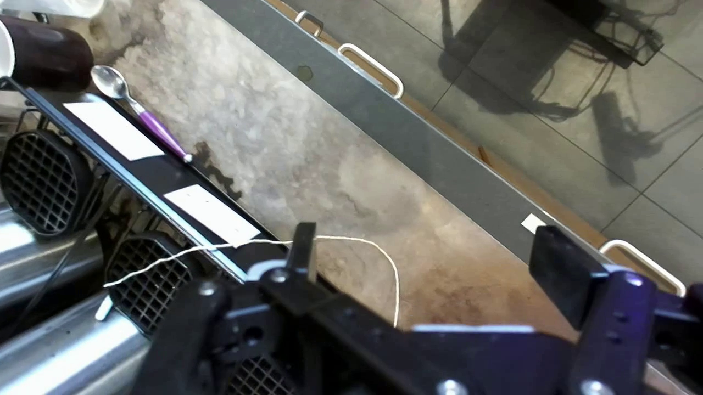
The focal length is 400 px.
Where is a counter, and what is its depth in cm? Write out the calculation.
Pixel: (396, 129)
Edge pixels: (275, 234), (383, 91)
Apparent size = sqrt((383 - 275)**2 + (234 - 91)**2) = 179 px
True size ~ 20.6 cm
Depth = focal length * true size / apparent size = 400 * 20.6 / 179 = 46.0 cm
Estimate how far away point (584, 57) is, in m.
1.093
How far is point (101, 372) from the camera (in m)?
0.411
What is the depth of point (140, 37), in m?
0.485
